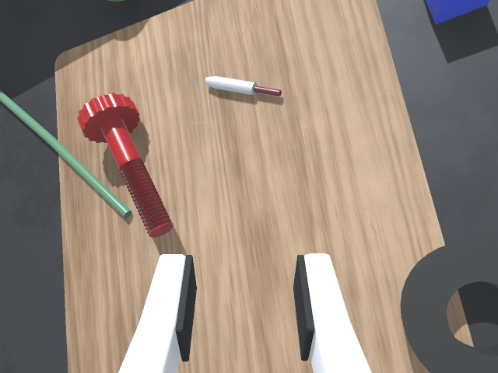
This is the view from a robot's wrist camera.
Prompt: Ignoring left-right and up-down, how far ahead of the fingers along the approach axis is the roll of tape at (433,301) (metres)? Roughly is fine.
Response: Approx. 0.02 metres.

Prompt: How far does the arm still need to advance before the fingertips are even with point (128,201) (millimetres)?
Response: Still 113 millimetres.

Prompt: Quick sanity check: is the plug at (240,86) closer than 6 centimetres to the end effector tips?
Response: No

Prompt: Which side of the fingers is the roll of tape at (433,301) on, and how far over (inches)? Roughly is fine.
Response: I'd say 3 inches to the right.

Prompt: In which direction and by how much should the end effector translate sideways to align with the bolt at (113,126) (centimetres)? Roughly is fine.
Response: Close to 9 centimetres to the left.

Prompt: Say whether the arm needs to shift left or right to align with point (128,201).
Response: Left, I think.

